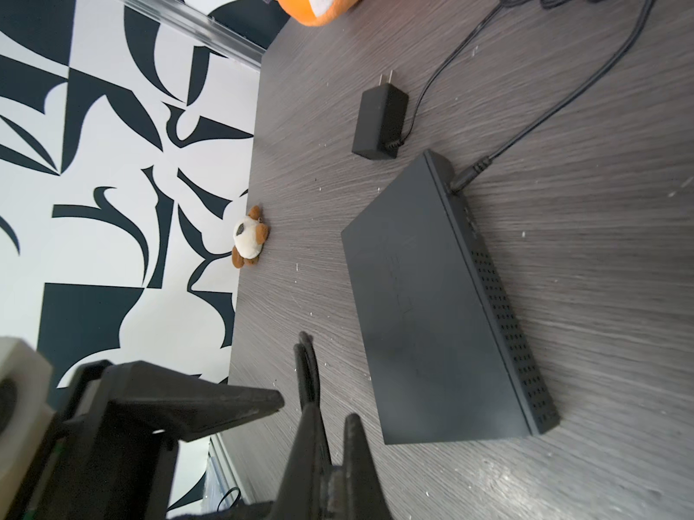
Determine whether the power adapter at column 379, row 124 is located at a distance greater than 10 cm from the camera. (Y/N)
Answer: Y
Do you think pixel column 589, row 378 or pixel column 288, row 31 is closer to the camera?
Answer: pixel column 589, row 378
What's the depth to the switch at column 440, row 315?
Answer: 17.1 cm
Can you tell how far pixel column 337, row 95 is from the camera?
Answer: 34.0 cm
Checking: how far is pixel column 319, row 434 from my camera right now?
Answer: 8.2 cm
